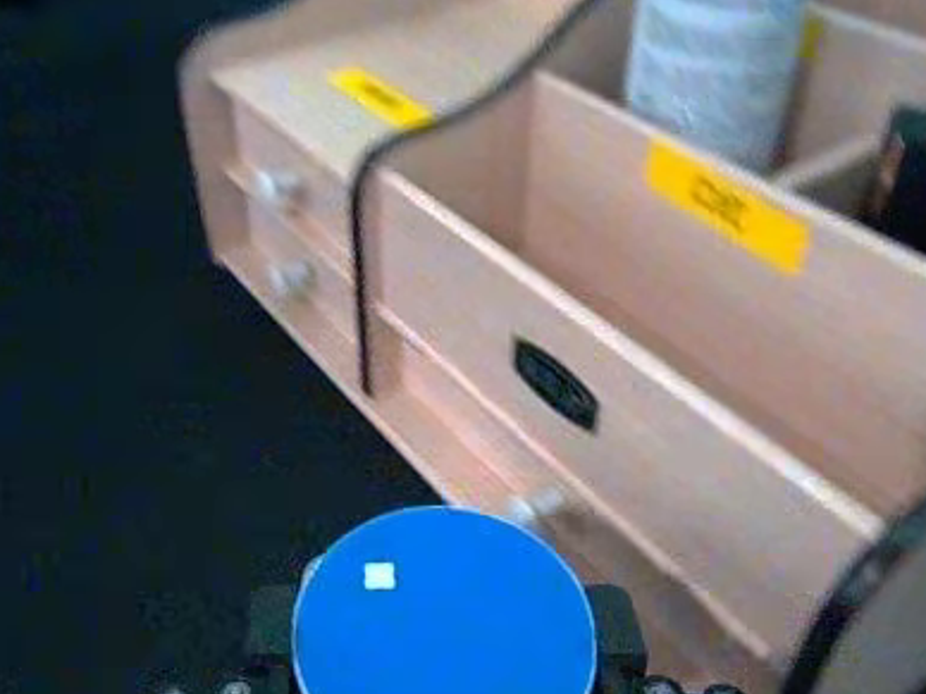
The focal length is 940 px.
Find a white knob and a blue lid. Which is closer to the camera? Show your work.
White knob: pixel (278, 187), depth: about 31.7 cm
Blue lid: pixel (442, 628), depth: about 14.2 cm
Compare the depths: 14.2 < 31.7
Answer: blue lid
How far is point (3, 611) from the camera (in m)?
0.26
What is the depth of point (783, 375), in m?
0.24
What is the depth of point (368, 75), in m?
0.34
